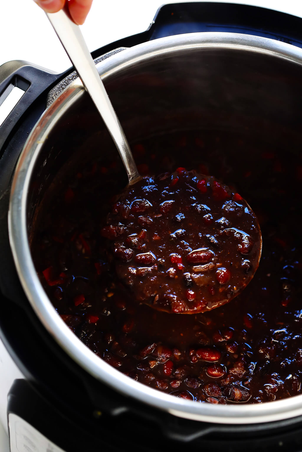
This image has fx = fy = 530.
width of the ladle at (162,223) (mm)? 87
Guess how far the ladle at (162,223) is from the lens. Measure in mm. 361
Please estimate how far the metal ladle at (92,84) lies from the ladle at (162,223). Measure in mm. 107
